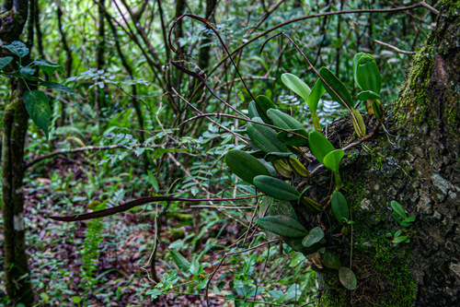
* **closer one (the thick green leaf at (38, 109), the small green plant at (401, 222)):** small green plant
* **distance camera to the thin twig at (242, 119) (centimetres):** 74
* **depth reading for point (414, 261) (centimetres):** 62
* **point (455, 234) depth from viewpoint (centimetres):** 58
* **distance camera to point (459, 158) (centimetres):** 58
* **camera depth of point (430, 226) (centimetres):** 61
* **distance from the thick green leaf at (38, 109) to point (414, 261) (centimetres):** 76
